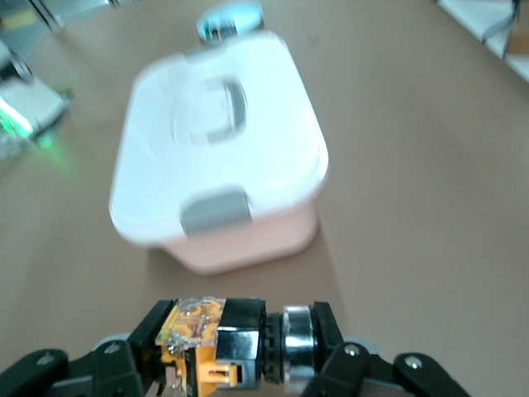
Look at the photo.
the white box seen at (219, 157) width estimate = 22.9 cm.
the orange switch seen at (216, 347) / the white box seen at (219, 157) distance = 24.4 cm.
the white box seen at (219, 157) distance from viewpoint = 33.9 cm.
